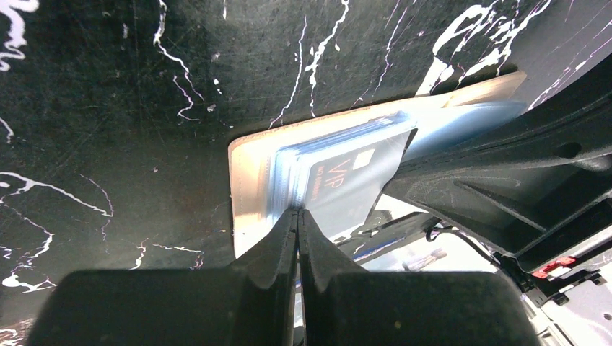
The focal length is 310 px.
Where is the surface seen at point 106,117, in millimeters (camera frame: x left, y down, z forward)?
(48, -15, 77)

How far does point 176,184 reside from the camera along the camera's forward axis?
0.365ft

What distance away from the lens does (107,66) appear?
0.067 metres

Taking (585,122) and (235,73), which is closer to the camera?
(235,73)

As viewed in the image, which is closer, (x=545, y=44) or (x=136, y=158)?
(x=136, y=158)

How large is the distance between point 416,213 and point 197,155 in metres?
0.292

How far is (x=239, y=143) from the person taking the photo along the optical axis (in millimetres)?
108

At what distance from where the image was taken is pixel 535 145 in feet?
0.454

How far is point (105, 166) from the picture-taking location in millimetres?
90

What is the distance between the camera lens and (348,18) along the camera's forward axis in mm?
86

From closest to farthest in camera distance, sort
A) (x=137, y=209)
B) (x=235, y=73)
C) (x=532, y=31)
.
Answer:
1. (x=235, y=73)
2. (x=137, y=209)
3. (x=532, y=31)

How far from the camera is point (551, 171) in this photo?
147 millimetres

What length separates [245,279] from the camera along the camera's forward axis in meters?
0.035

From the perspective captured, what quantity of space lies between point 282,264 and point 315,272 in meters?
0.011

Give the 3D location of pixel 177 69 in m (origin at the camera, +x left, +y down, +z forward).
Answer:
(0.030, -0.026, 0.075)

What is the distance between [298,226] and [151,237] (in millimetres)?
65

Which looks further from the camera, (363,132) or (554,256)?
(554,256)

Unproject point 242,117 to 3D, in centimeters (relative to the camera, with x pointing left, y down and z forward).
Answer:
(1.8, -1.9, 9.9)

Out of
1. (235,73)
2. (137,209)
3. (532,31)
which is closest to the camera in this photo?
(235,73)

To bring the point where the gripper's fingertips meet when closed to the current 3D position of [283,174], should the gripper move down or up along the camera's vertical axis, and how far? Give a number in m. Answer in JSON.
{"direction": "up", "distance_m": 0.019}

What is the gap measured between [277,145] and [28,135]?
2.80 inches

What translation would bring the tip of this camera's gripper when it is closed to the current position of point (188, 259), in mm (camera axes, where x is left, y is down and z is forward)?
(58, 27, 19)

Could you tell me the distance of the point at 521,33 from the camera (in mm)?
133

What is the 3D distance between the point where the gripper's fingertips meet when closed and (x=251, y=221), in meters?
0.022

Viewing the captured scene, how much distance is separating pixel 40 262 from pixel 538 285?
0.466 meters

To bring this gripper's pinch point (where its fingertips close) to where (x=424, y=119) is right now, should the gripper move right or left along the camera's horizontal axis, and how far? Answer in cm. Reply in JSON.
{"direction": "right", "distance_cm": 6.1}

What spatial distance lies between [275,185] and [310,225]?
0.086ft
